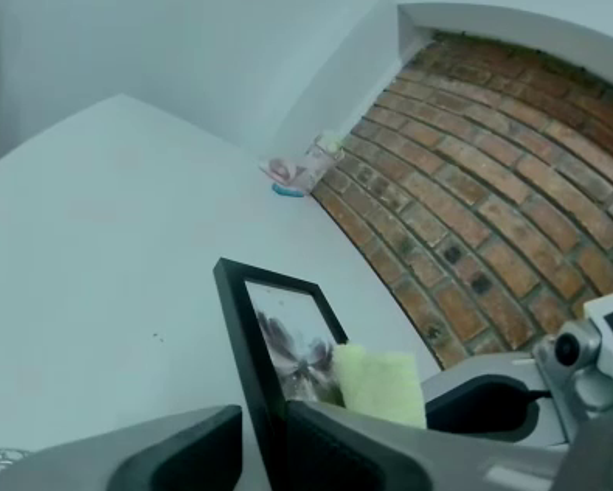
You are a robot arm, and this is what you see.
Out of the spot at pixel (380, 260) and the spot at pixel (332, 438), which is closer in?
spot at pixel (332, 438)
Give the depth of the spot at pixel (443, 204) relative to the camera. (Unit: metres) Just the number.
0.487
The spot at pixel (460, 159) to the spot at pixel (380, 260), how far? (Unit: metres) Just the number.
0.290
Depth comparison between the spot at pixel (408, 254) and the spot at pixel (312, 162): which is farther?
spot at pixel (312, 162)
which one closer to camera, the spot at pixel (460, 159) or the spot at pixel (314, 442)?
spot at pixel (314, 442)
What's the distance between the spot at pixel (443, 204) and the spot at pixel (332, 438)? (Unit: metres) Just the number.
0.533
